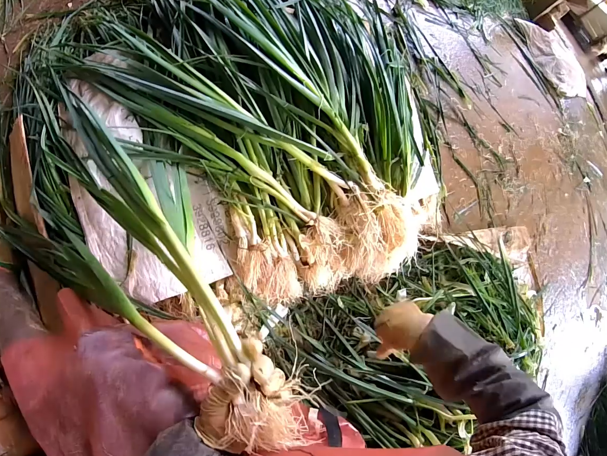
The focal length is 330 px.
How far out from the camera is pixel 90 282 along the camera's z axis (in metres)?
0.405

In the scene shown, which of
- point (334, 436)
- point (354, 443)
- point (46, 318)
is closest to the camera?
point (334, 436)

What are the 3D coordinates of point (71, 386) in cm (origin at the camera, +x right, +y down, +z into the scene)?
(-27.4, 18.6, 28.1)

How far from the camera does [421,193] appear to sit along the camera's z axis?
2.740 ft

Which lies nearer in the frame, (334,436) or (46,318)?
(334,436)

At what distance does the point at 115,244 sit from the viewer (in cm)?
50.9

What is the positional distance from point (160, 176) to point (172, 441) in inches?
15.63

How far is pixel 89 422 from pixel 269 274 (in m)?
0.402

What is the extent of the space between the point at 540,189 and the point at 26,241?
1.825m

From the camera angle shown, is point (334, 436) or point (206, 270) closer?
point (334, 436)

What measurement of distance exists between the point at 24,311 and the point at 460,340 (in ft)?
2.414

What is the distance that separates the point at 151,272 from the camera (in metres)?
0.527

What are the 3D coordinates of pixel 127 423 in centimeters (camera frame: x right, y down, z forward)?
(-20.0, 22.6, 28.7)

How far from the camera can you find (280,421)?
0.918 feet

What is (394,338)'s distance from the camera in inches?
18.71

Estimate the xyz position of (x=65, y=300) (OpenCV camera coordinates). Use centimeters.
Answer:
(-35.5, 10.2, 38.6)

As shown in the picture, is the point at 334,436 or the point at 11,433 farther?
the point at 11,433

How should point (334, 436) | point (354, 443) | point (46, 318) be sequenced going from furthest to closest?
point (46, 318)
point (354, 443)
point (334, 436)

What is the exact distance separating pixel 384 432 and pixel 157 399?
1.846ft

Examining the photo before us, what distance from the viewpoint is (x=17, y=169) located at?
0.525 m

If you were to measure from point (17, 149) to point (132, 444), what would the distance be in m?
0.675

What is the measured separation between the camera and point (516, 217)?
1.064 meters

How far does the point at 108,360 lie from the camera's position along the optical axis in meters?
0.299
